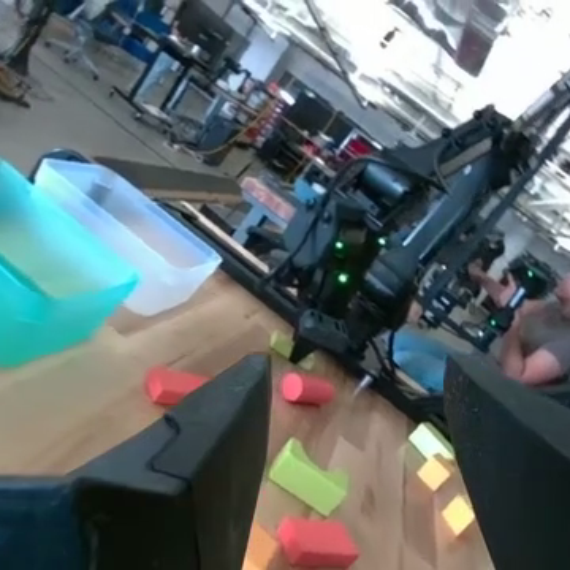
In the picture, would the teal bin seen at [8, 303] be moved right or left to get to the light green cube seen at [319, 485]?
Right
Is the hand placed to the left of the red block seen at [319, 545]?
No
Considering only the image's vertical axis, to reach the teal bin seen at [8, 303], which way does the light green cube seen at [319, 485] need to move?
Up
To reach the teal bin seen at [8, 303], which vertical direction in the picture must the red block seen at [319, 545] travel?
Up
